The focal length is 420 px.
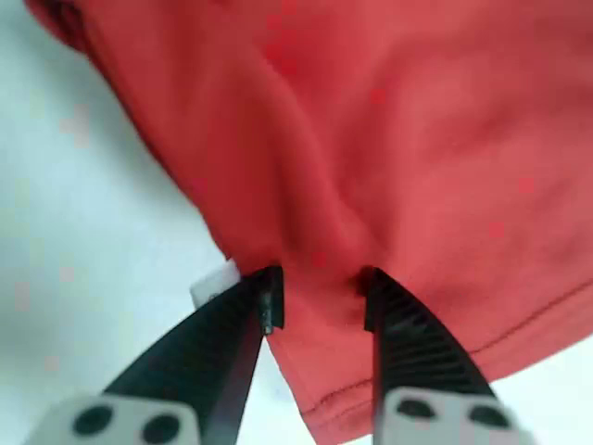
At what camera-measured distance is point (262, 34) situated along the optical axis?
125mm

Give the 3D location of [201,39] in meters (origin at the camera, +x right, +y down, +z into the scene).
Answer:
(-0.030, -0.054, 0.123)

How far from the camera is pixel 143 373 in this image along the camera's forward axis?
8.5cm

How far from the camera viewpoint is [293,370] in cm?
15.4

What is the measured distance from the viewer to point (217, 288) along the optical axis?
14.3 cm

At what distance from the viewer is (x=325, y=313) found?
147mm

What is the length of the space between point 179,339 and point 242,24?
0.296 feet

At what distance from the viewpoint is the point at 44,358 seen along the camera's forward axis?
0.142m

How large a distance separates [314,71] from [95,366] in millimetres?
123

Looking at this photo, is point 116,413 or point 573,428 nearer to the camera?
point 116,413

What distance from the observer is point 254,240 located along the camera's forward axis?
5.47 inches

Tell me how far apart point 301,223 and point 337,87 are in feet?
0.148

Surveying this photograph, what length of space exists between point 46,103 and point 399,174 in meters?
0.111

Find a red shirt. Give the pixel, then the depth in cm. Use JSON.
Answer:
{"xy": [397, 120], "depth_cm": 13.7}

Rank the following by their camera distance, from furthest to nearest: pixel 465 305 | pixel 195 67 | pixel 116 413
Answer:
1. pixel 465 305
2. pixel 195 67
3. pixel 116 413

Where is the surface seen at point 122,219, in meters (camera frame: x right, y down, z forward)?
(-0.058, -0.001, 0.134)

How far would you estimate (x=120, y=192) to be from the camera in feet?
0.433

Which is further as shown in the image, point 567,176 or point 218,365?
point 567,176
